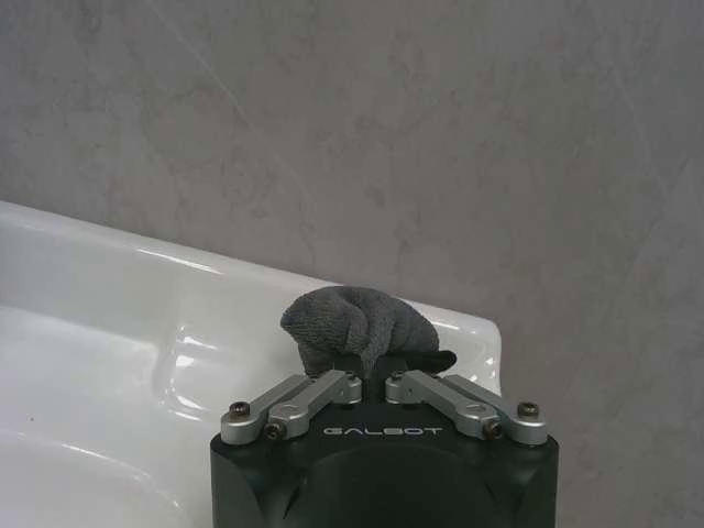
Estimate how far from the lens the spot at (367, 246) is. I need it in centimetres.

29.6 cm

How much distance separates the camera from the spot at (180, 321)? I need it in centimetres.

28.8 cm

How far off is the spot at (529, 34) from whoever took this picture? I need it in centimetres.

24.1 cm

